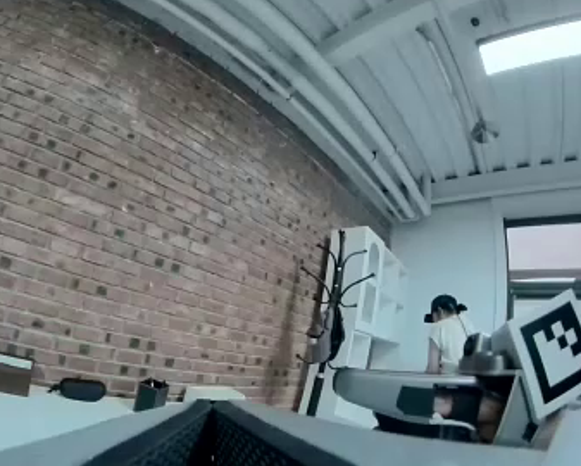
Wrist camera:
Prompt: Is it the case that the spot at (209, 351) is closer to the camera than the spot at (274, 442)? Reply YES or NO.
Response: NO

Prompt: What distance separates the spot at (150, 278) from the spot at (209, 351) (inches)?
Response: 18.0 inches

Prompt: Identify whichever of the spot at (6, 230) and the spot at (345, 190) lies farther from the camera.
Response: the spot at (345, 190)

